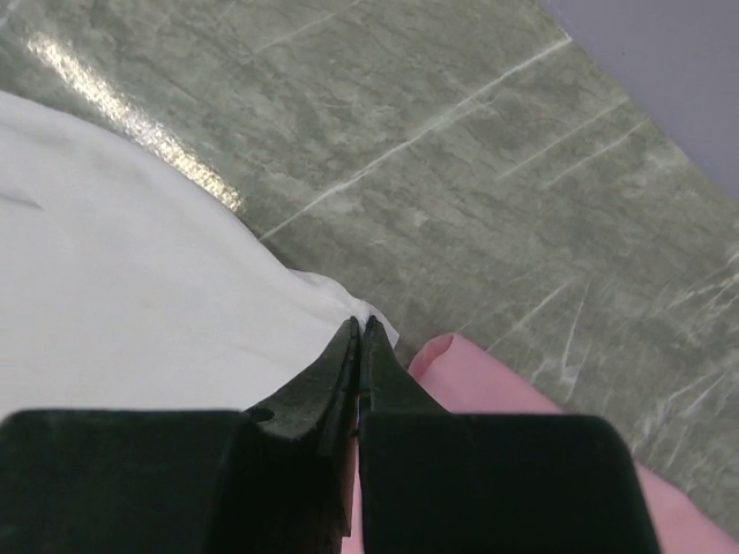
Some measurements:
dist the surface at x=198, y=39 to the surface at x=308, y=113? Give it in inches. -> Roughly 2.5 inches
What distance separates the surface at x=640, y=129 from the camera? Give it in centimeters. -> Roughly 25.3 centimeters
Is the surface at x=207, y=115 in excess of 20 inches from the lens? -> No
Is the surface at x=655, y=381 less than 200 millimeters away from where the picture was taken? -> No
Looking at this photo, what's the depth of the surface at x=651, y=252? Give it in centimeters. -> Roughly 25.5 centimeters
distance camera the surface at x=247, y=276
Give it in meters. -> Roughly 0.213 meters
